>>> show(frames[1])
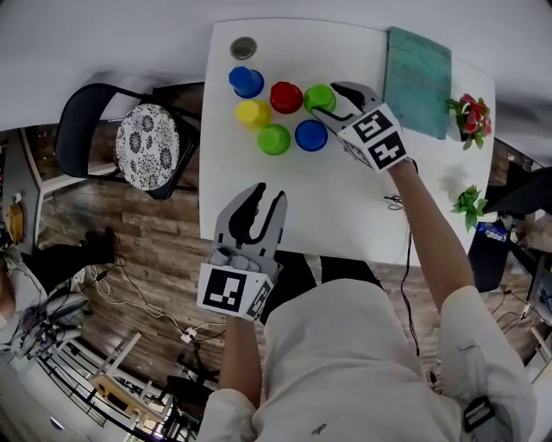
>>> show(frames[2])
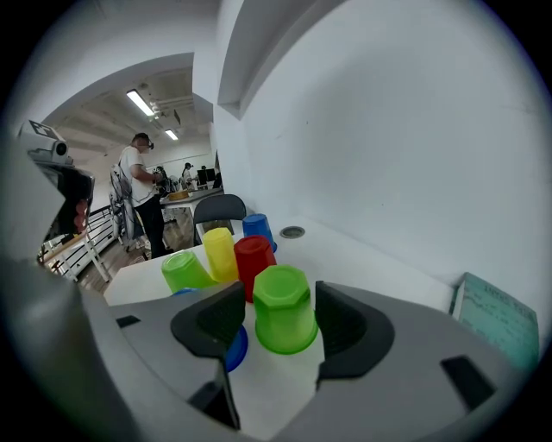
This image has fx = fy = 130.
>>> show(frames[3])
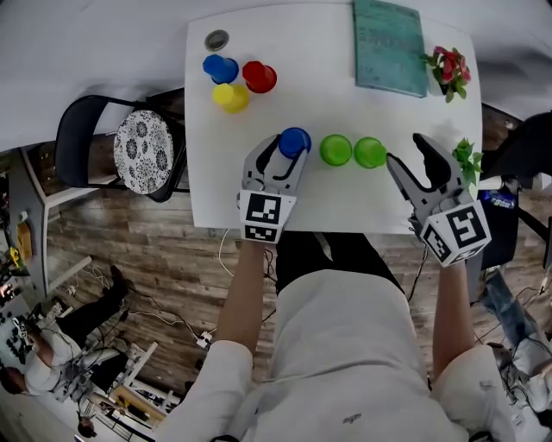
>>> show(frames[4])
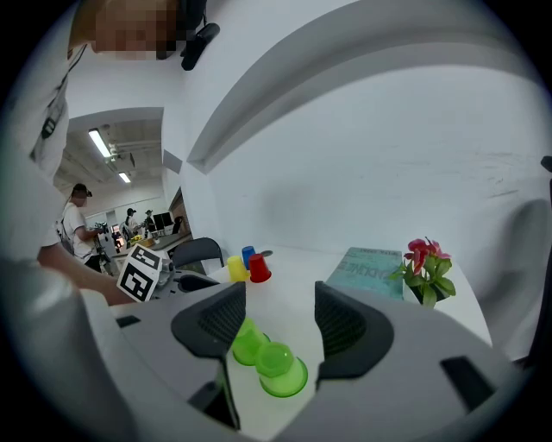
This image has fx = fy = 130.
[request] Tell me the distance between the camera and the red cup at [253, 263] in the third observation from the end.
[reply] 14.9 cm
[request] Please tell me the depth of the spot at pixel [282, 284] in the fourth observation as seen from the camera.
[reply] 36.4 cm
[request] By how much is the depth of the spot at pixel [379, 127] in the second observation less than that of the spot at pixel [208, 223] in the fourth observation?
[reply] 96.2 cm
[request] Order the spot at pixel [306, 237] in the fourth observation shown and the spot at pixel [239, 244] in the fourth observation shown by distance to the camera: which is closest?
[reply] the spot at pixel [306, 237] in the fourth observation shown
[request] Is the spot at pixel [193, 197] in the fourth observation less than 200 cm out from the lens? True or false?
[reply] true
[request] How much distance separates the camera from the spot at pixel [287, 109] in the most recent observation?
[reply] 42.6 cm
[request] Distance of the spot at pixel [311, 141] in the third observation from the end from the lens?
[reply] 31.6 cm
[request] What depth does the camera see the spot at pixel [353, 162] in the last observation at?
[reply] 34.6 cm
